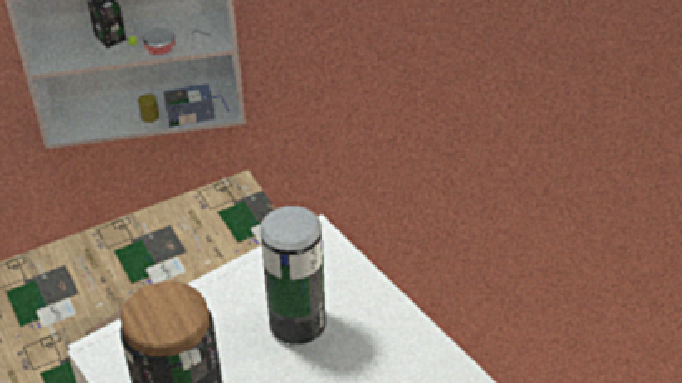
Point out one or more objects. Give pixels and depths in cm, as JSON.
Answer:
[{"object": "can", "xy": [294, 274], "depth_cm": 96.9}, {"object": "jar", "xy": [173, 357], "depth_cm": 89.9}]

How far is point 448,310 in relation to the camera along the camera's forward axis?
267.0cm

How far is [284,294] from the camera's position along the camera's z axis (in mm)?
988

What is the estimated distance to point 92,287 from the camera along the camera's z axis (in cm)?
165.0

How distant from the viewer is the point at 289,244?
0.95m

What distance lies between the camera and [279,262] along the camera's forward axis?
96.2cm
